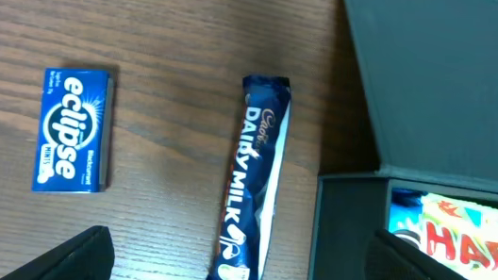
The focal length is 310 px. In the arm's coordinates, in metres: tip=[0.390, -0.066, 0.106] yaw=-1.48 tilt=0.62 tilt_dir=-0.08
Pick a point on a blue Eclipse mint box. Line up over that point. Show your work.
Blue Eclipse mint box: pixel (74, 129)
Spot straight below the gripper: (213, 210)
Offset right in the image ≈ -0.086 m
Offset up in the image ≈ 0.049 m
Image right, in the arm's axes = (cos(yaw), sin(yaw)) = (cos(-1.48), sin(-1.48)) = (0.091, -0.996)
Image up, in the arm's axes = (-sin(yaw), cos(yaw)) = (0.996, 0.091)
Move = offset right × image right + offset up × image up = -0.086 × (0.091, -0.996) + 0.049 × (0.996, 0.091) = (0.041, 0.090) m
Target = tip + move = (0.390, -0.066) + (0.041, 0.090) = (0.431, 0.024) m
Length of the move = √(0.041² + 0.090²) = 0.099 m
Already lined up (within 0.02 m)? 0.099 ≥ 0.02, so no
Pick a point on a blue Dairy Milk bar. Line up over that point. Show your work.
Blue Dairy Milk bar: pixel (253, 187)
Spot straight below the gripper: (213, 210)
Offset right in the image ≈ 0.023 m
Offset up in the image ≈ 0.016 m
Image right, in the arm's axes = (cos(yaw), sin(yaw)) = (cos(-1.48), sin(-1.48)) = (0.091, -0.996)
Image up, in the arm's axes = (-sin(yaw), cos(yaw)) = (0.996, 0.091)
Move = offset right × image right + offset up × image up = 0.023 × (0.091, -0.996) + 0.016 × (0.996, 0.091) = (0.018, -0.021) m
Target = tip + move = (0.390, -0.066) + (0.018, -0.021) = (0.408, -0.087) m
Length of the move = √(0.018² + (-0.021)²) = 0.028 m
Already lined up (within 0.02 m)? 0.028 ≥ 0.02, so no
